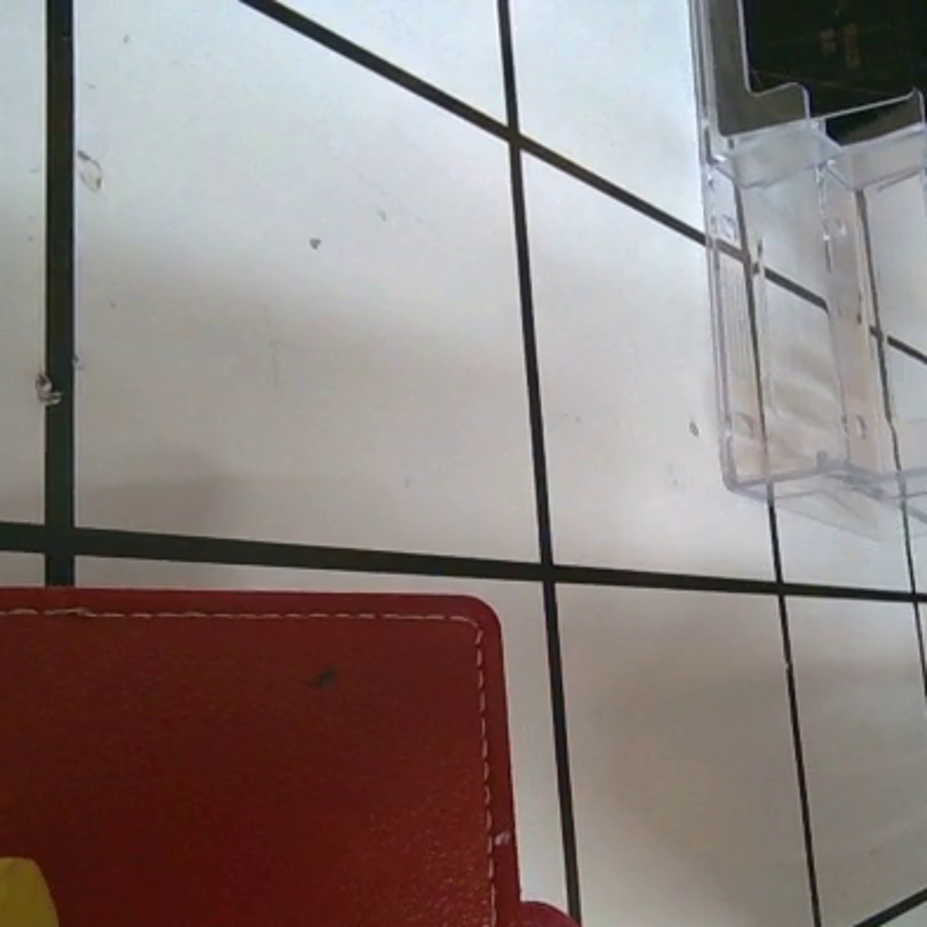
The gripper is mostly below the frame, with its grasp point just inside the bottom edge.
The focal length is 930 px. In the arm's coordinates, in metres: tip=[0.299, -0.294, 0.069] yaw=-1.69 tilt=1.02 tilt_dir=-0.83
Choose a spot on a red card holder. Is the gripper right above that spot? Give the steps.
Red card holder: pixel (252, 787)
Where the gripper would land: (400, 897)
Error right in the picture ≈ -0.016 m
Error up in the picture ≈ 0.012 m
Picture right, in the arm's axes = (cos(yaw), sin(yaw)) = (cos(-1.69), sin(-1.69)) = (-0.119, -0.993)
Picture up, in the arm's axes = (-sin(yaw), cos(yaw)) = (0.993, -0.119)
Move = error right * picture right + error up * picture up = -0.016 * (-0.119, -0.993) + 0.012 * (0.993, -0.119) = (0.014, 0.014) m
Goal = tip + move = (0.299, -0.294) + (0.014, 0.014) = (0.313, -0.280) m
Distance to move = sqrt(0.014^2 + 0.014^2) = 0.01980 m
Lined up (within 0.02 m)? 0.01980 < 0.02, so yes
